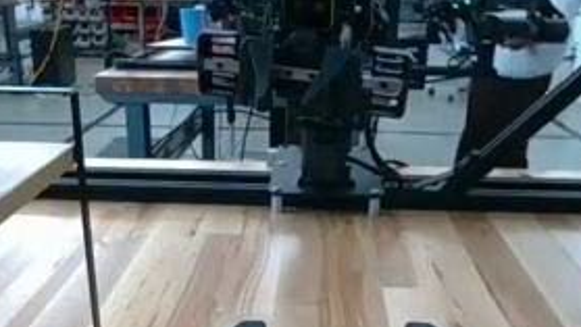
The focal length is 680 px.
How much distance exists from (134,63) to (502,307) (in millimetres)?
1704

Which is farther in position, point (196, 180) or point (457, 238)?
point (196, 180)

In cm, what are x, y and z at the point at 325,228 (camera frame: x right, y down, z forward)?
(3.7, 6.9, 71.2)

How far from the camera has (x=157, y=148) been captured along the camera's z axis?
2168 millimetres

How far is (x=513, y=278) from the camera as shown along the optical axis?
1.933 ft

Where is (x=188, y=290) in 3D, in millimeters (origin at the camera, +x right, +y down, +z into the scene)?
(-85, 107, 557)

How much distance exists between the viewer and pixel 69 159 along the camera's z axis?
416mm

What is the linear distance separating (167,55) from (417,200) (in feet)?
4.992

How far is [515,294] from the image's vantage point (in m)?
0.555

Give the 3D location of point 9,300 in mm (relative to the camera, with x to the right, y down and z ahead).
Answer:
(-228, 112, 534)

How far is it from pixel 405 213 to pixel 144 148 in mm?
1421

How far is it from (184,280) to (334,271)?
0.133 meters

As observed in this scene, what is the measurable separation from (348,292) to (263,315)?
0.268 feet

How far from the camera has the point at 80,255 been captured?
631mm

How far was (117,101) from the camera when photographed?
1891 mm

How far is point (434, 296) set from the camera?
0.554 m

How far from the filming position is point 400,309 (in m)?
0.532

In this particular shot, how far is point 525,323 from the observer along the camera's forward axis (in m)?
0.505

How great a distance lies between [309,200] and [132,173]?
230 mm
